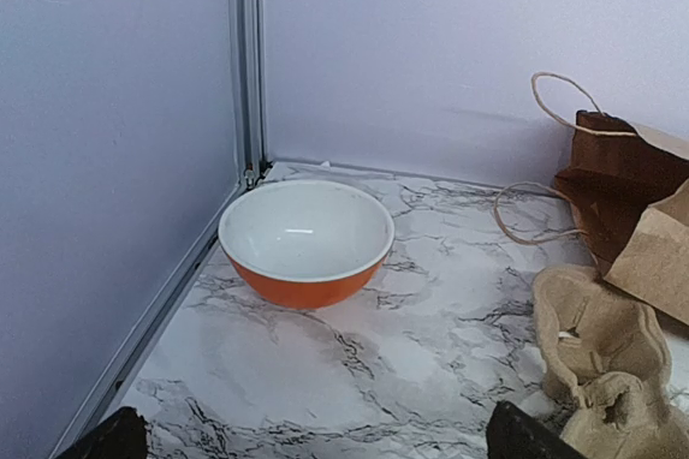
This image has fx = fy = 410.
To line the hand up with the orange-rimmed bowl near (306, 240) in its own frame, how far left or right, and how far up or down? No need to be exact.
Aligning the claw with the orange-rimmed bowl near (306, 240) in the end effector's frame takes 1 cm to the left and 6 cm down.
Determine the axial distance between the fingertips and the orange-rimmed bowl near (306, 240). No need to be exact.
Moving straight along its axis, the tool tip reaches the level of the orange-rimmed bowl near (306, 240) after 22 cm.
